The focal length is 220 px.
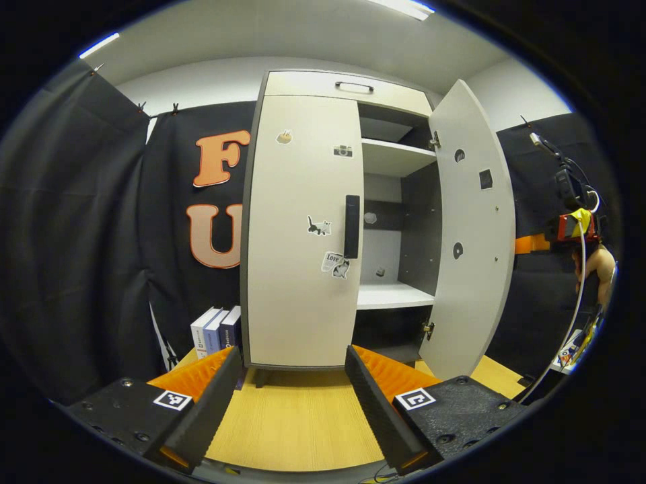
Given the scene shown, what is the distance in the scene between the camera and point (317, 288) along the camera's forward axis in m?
0.47

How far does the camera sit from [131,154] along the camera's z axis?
0.61 m

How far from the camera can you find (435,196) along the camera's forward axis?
1.810 feet

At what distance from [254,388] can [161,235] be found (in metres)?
0.81

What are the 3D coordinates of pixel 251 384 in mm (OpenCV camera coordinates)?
(-201, 498, 494)

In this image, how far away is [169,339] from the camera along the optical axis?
2.696 feet

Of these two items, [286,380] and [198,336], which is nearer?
[198,336]

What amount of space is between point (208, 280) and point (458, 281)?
0.94 m

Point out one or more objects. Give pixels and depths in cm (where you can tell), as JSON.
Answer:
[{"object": "handle", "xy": [353, 86], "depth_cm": 45.1}, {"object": "wooden table", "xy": [296, 423]}]

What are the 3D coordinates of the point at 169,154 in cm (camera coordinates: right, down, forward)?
(-71.8, -49.1, 76.4)

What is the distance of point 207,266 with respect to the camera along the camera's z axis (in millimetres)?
850

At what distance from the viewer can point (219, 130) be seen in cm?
79.7

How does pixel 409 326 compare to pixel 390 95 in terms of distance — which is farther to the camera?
pixel 409 326

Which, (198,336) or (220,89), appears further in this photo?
(220,89)

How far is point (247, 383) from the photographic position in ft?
1.64

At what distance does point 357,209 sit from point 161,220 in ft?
2.84

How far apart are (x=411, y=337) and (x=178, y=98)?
167.1 cm

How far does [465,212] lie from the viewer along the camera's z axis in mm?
408
